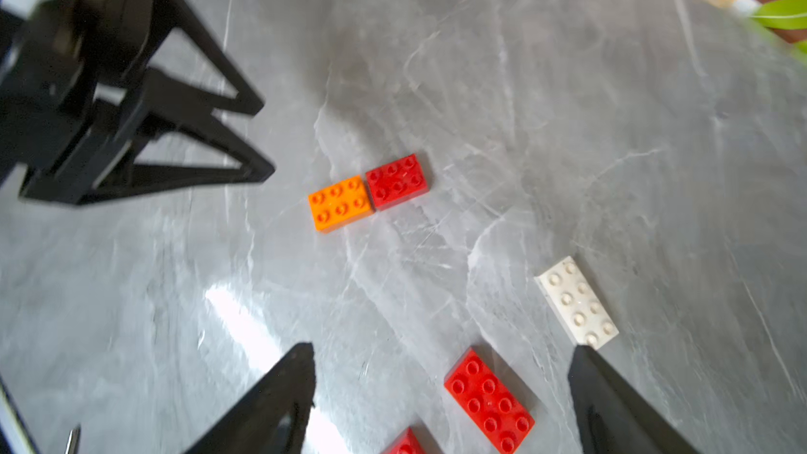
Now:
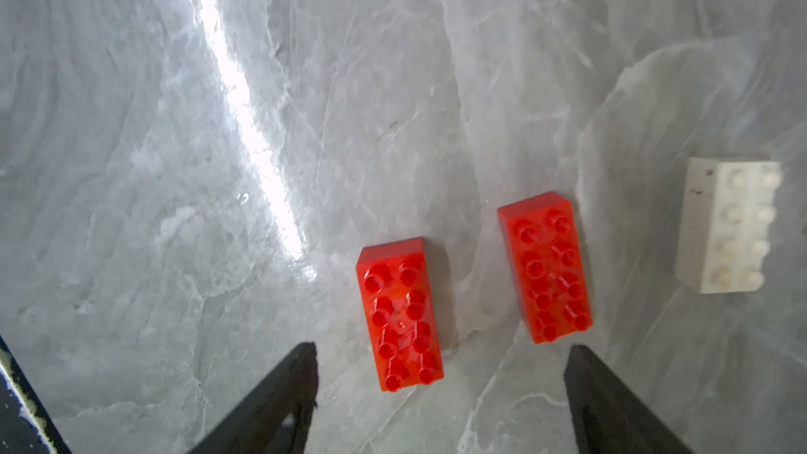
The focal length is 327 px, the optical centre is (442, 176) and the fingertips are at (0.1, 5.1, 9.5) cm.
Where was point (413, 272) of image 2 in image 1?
out of view
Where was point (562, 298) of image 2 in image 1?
[505, 416]
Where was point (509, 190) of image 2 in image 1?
[445, 362]
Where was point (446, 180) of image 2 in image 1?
[406, 379]
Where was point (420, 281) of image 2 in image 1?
out of view
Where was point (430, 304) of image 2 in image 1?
out of view
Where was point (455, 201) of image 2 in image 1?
[417, 389]
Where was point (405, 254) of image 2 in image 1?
[397, 444]
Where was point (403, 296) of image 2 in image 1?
out of view
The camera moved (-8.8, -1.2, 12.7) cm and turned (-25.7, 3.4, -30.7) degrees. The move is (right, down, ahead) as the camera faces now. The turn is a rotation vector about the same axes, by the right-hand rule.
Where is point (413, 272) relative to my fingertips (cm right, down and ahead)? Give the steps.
In image 1: out of view, so can't triangulate
Depth by eye ≈ 15.1 cm
Right of the camera ≈ -1.3 cm
Down from the camera ≈ 4.1 cm
From the fingertips = (right, down, depth) - fingertips = (-1.3, 4.1, 15.1) - (0.1, 5.1, 9.5) = (-1.4, -1.0, 5.6) cm
Between the fingers? no
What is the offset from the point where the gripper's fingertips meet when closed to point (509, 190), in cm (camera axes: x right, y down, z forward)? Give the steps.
In image 1: (445, 362)
Lens distortion: small
Corrected for the turn = (445, 362) rotated by (25.7, -3.4, 30.7) degrees = (379, 179)
Disparity in x = 379 - 509 = -130 px
Pixels from centre = 379 - 442 = -63 px
Depth = (focal length · move right - pixels from centre · move ahead) / disparity = (327 · (-8.8) - (-63) · 12.7) / (-130) = (-2877.6 - (-800.1)) / (-130) = -2077.5 / (-130) = 16.0 cm
Right of the camera = (x - centre x) · depth / focal length = (509 - 442) · 16.0 / 327 = 3.3 cm
Down from the camera = (y - centre y) · depth / focal length = (190 - 176) · 16.0 / 327 = 0.7 cm
From the fingertips = (right, down, depth) - fingertips = (3.3, 0.7, 16.0) - (0.1, 5.1, 9.5) = (3.2, -4.4, 6.5) cm
Between the fingers? no
